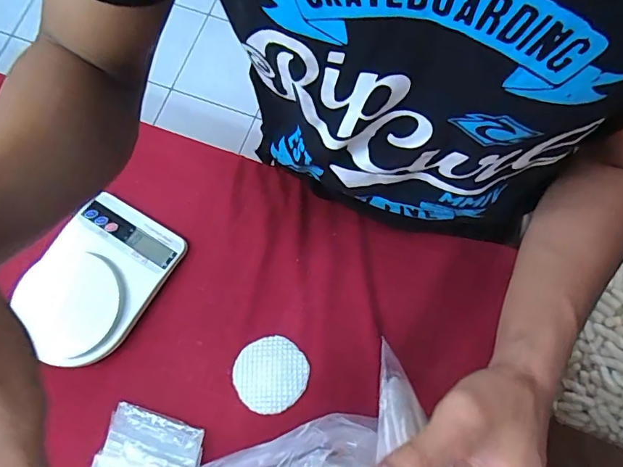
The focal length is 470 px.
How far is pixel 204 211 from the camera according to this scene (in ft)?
1.867

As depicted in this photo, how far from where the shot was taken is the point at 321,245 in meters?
0.544

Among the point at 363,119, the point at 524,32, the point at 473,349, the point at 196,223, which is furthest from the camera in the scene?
the point at 196,223

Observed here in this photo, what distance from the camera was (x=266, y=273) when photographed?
0.544 m

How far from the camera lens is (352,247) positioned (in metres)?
0.540

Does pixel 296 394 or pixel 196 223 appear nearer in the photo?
pixel 296 394

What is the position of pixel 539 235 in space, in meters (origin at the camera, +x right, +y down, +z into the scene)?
(0.166, 0.001, 0.329)

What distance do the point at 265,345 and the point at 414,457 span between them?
0.338 m

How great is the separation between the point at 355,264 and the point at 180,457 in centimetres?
27.1

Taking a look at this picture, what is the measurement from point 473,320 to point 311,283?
0.593ft

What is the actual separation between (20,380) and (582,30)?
0.873 ft

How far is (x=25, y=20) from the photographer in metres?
1.780

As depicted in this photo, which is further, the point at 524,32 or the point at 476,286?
the point at 476,286

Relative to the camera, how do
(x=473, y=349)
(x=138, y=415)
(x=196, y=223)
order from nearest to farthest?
(x=473, y=349) < (x=138, y=415) < (x=196, y=223)

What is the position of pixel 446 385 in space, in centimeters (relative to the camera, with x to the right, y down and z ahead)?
(13.2, 14.8, 44.7)

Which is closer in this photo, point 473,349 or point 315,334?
point 473,349

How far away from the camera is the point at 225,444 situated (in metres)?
0.500

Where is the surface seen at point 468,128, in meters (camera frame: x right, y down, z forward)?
(0.091, -0.061, 0.266)

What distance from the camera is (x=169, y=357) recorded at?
1.735 ft

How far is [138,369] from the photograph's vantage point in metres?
0.525

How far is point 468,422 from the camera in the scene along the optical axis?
0.683 feet

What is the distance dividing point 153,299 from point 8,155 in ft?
1.064

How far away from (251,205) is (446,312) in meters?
0.258
